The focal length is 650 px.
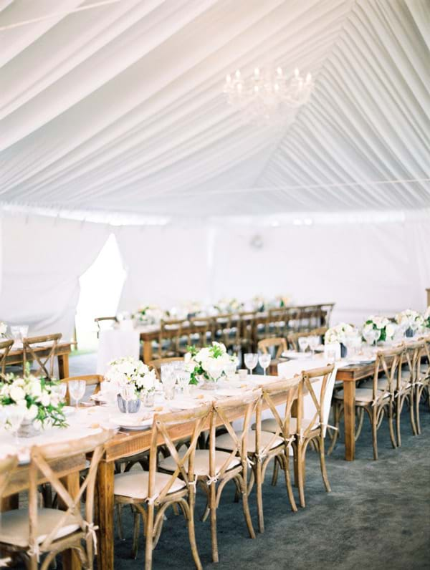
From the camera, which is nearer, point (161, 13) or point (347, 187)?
point (161, 13)

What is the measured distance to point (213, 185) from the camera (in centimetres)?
1177

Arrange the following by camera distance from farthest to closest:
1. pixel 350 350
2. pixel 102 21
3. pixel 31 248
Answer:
pixel 31 248 > pixel 350 350 > pixel 102 21

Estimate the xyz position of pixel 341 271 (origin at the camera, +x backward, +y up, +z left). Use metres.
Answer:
(-14.80, 0.30, -2.87)

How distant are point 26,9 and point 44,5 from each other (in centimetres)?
14

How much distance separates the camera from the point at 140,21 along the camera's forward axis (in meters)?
5.37

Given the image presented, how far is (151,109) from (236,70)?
3.35 ft

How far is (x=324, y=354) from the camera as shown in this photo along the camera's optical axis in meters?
6.29

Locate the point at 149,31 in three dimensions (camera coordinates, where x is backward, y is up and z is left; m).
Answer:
(-5.52, 2.15, 0.55)

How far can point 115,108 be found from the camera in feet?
21.9

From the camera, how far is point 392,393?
5941mm

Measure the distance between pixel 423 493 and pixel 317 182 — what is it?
7.90 metres

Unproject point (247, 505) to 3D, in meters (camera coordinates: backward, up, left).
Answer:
(-4.04, -1.36, -0.20)

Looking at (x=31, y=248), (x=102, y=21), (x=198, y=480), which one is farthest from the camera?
(x=31, y=248)

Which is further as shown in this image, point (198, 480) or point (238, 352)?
point (238, 352)

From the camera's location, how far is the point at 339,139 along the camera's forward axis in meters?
9.76

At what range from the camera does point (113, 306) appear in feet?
43.9

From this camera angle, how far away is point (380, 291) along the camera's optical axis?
1429cm

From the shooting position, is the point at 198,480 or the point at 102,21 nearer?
the point at 198,480

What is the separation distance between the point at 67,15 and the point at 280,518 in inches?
157

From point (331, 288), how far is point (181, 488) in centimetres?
1178

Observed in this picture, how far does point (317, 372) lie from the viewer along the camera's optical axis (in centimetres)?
460

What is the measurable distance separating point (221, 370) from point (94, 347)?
394 inches
